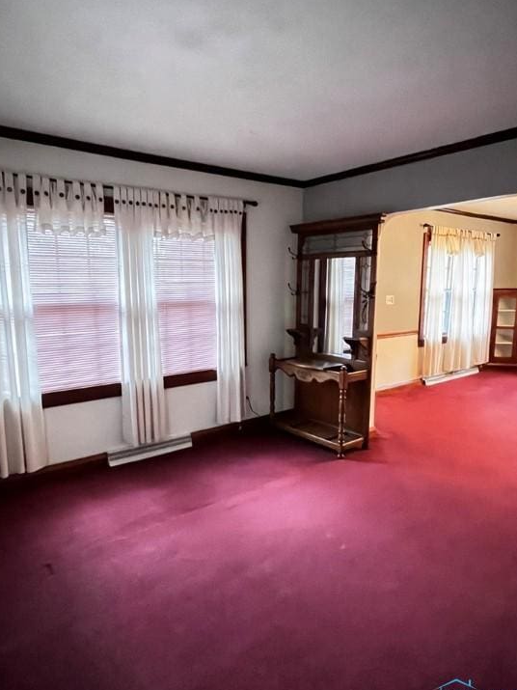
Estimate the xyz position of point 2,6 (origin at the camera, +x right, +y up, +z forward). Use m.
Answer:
(-0.94, 1.24, 1.57)

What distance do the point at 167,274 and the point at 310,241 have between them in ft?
4.90

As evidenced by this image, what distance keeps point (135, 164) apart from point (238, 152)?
0.83m

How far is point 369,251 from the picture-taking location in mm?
3735

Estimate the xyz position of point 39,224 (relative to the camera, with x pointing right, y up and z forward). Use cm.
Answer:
(-154, 85, 301)

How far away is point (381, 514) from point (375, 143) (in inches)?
102

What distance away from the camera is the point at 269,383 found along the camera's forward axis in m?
4.50

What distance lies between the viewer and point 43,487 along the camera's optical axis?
3.16 meters

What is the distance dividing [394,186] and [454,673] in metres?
3.30

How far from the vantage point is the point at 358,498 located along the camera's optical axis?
302cm

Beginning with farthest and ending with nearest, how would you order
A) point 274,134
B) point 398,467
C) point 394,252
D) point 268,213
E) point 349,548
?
point 394,252 → point 268,213 → point 398,467 → point 274,134 → point 349,548

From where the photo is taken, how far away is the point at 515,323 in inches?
287

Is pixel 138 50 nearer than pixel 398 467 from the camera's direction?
Yes

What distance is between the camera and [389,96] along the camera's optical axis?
7.67 feet

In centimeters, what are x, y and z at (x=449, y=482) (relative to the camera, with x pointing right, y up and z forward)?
(145, -104, 327)

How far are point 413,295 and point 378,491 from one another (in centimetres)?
373

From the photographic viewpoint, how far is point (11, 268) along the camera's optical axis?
292 centimetres

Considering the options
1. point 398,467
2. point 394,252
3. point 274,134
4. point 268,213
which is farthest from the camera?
point 394,252

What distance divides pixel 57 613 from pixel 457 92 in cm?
327

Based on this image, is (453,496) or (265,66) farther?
(453,496)

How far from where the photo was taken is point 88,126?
2811 millimetres

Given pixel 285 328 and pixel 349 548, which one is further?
pixel 285 328

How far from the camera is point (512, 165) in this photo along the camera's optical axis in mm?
2929
